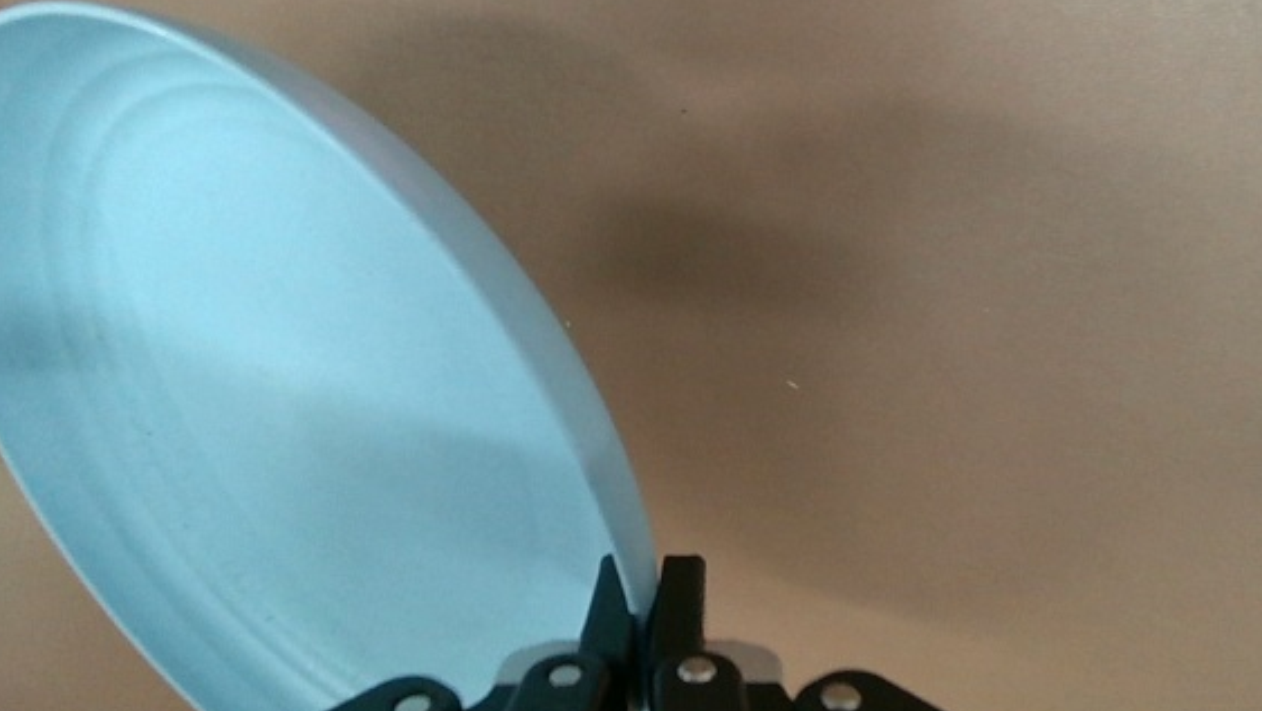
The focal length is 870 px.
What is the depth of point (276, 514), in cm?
20.5
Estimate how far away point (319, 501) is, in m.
0.198
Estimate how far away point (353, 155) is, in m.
0.127
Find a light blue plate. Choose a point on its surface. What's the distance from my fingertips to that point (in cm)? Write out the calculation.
Where the fingertips would meet: at (654, 597), depth ≈ 16.4 cm
Light blue plate: at (294, 413), depth ≈ 18.9 cm
Ahead = object depth − fingertip depth = 18.9 − 16.4 = 2.5 cm
Right of the fingertips ≈ -8.1 cm
Down from the fingertips ≈ -3.1 cm
Straight-line distance = √(ahead² + right² + down²) = √(2.5² + (-8.1)² + (-3.1)²) = 9.0 cm
